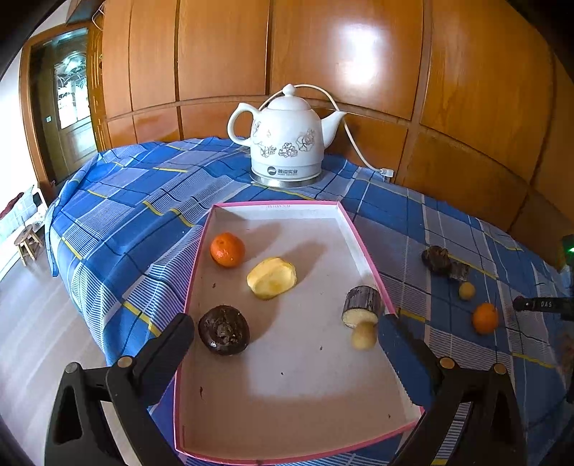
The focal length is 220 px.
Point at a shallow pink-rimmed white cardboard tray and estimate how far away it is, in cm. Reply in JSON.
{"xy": [300, 395], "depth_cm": 15.2}
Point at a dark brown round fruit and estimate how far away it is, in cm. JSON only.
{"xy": [224, 331], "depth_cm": 16.8}
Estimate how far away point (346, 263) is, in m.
0.26
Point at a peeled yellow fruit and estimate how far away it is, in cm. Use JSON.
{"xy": [273, 275], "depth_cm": 21.9}
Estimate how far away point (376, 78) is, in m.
0.36
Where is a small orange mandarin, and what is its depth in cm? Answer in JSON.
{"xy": [228, 250], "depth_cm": 23.3}
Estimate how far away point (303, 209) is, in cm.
32.2
